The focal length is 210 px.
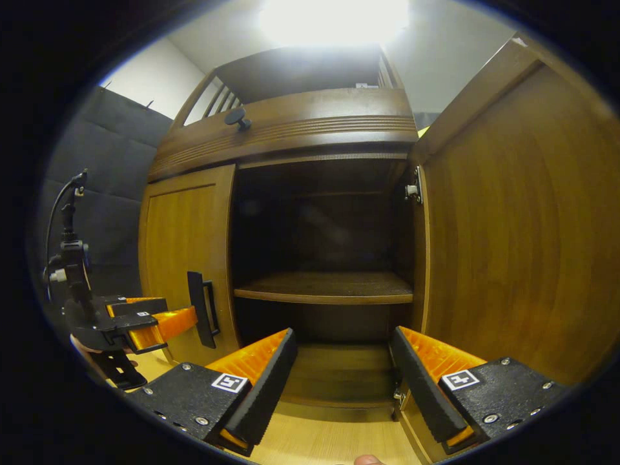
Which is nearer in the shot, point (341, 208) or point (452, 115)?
point (452, 115)

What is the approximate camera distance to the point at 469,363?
6.2 cm

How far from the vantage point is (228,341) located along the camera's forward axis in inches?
11.09

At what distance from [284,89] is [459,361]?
980mm

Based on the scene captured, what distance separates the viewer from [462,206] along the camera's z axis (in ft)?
0.506

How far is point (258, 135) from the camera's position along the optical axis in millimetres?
305

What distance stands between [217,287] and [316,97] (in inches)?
15.53

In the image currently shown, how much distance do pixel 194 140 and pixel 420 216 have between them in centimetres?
45.1

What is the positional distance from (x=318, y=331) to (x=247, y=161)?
1.607 feet

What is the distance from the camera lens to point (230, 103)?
0.670 meters

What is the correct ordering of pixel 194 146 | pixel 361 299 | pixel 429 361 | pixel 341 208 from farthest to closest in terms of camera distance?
pixel 341 208, pixel 194 146, pixel 361 299, pixel 429 361

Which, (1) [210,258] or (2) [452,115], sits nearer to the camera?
(2) [452,115]

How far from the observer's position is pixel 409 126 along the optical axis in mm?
241

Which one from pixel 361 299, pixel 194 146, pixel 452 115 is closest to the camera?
pixel 452 115

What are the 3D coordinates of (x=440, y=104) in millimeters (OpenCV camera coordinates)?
(760, -932, 858)

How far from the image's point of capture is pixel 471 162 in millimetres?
132

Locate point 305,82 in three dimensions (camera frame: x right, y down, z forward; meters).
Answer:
(-0.051, -0.668, 0.617)

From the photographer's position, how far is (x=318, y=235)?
1.716 feet

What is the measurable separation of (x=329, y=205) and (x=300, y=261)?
0.588 feet

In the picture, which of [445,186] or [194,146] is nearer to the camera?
[445,186]

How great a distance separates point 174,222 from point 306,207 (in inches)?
12.89

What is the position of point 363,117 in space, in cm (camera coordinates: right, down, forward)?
(7.4, -20.0, 26.3)

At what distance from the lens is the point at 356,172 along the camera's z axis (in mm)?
338
